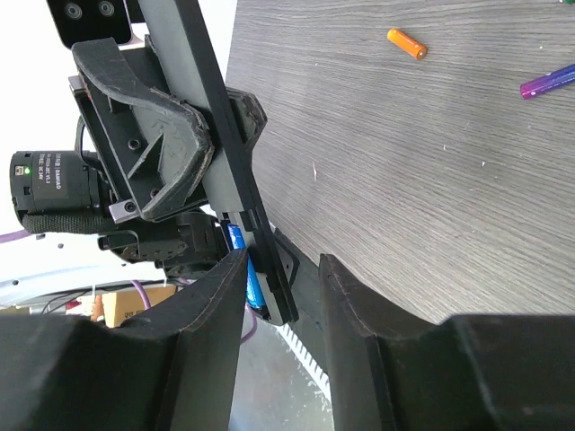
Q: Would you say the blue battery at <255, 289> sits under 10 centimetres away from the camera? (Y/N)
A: N
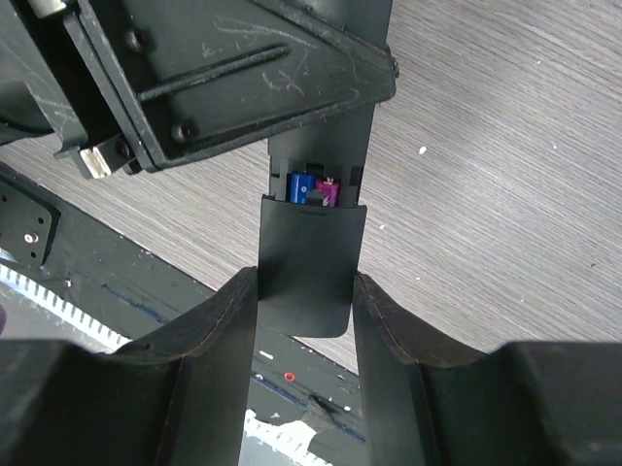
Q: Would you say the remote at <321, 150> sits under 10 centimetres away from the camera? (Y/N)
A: N
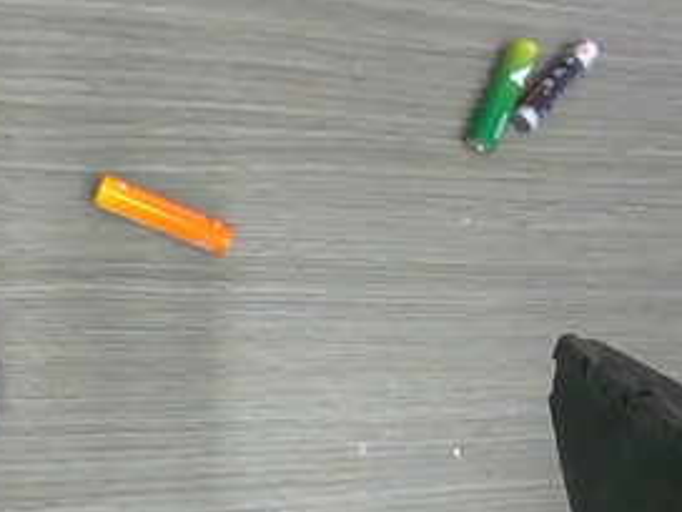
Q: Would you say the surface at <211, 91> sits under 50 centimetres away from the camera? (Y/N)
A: Y
